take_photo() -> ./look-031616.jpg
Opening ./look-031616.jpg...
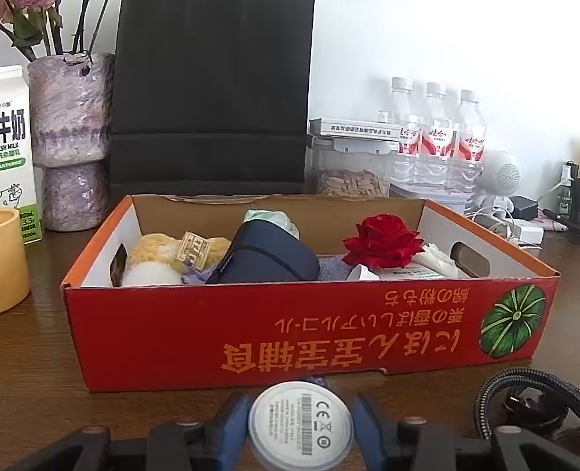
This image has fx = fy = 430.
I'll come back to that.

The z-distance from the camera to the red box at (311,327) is 9.5 inches.
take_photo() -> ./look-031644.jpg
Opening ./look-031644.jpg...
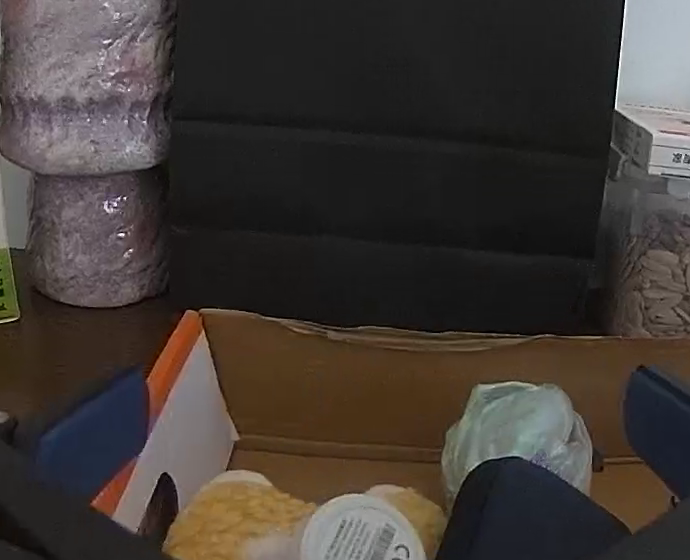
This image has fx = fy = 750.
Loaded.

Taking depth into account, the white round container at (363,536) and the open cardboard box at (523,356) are 5.7 inches apart.
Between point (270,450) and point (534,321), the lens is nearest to point (270,450).
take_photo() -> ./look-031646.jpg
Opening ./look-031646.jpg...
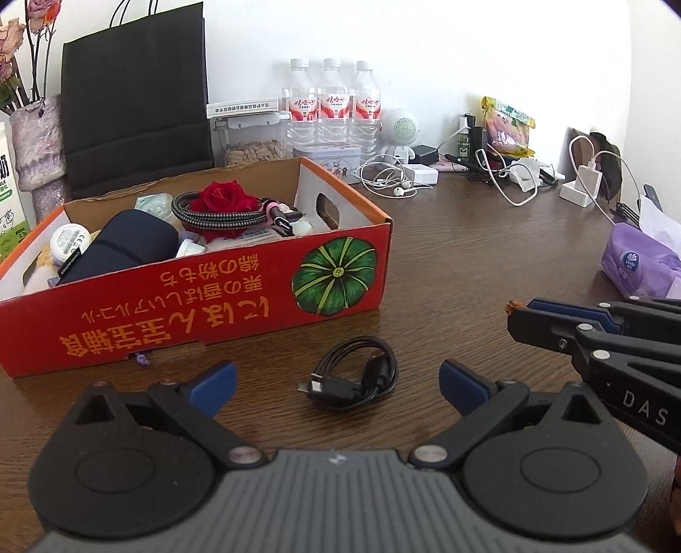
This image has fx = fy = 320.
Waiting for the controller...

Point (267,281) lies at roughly 7.4 inches from the camera.
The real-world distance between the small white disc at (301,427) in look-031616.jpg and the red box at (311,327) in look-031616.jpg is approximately 4.7 inches.
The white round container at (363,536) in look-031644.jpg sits 7.8 inches from the camera.
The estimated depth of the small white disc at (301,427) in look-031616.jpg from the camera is 4.8 inches.
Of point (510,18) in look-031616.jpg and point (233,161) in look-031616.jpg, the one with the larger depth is point (510,18) in look-031616.jpg.
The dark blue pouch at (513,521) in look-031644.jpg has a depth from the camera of 8.4 inches.
